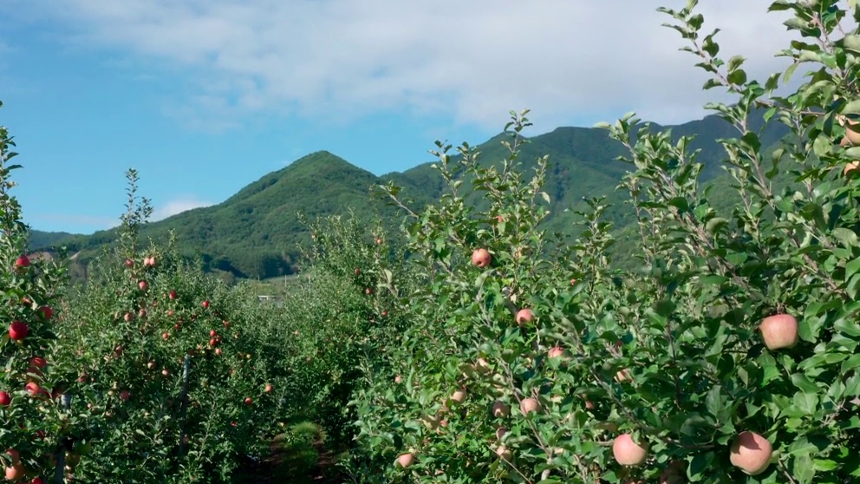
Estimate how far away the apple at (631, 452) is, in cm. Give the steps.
Opposite edges: (612, 450), (646, 450)
Physical size ≈ 9.0 cm
Size in pixels = 646 - 612 = 34 px
Focal length ≈ 690 px
Depth = focal length * physical size / size in pixels = 690 * 9.0 / 34 = 182.6 cm
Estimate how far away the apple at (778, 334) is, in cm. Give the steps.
Opposite edges: (759, 328), (798, 328)
Physical size ≈ 9.3 cm
Size in pixels = 798 - 759 = 39 px
Depth = focal length * physical size / size in pixels = 690 * 9.3 / 39 = 164.5 cm
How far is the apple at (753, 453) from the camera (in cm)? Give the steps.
Opposite edges: (733, 442), (768, 464)
Physical size ≈ 9.4 cm
Size in pixels = sqrt((768 - 733)^2 + (464 - 442)^2) = 41 px
Depth = focal length * physical size / size in pixels = 690 * 9.4 / 41 = 158.2 cm
